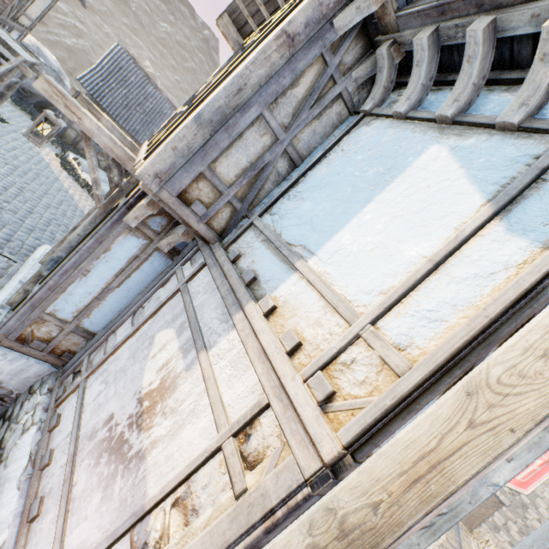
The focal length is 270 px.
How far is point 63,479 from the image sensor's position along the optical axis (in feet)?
8.66

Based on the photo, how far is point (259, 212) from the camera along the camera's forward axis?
10.8 ft

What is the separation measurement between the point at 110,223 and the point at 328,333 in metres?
3.11

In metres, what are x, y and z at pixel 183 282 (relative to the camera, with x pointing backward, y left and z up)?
(-3.40, 1.13, -0.10)

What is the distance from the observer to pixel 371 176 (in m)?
2.56

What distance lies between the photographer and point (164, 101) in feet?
56.7

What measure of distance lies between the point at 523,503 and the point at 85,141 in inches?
1467

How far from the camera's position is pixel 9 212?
7.41 meters

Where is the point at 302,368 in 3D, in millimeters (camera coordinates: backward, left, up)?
(-1888, -192, -646)

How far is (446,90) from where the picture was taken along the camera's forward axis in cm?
262

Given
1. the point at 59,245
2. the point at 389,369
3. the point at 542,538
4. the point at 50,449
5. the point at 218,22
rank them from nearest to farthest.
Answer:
the point at 389,369 → the point at 542,538 → the point at 50,449 → the point at 59,245 → the point at 218,22

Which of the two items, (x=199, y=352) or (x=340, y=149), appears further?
(x=340, y=149)

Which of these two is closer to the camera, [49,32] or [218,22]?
[218,22]

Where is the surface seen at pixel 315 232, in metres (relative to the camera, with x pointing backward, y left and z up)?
(-2.57, -0.38, 0.39)

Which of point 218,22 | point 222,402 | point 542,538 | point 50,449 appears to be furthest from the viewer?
point 218,22

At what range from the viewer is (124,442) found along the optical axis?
249 centimetres

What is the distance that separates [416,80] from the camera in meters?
2.62

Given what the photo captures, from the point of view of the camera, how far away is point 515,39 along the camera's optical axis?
2.06m

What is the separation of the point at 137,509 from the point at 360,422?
1.77 m

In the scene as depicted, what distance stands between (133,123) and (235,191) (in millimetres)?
16461

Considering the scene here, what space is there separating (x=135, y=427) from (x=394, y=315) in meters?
2.46

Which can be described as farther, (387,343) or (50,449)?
(50,449)

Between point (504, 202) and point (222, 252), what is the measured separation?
2.55 m
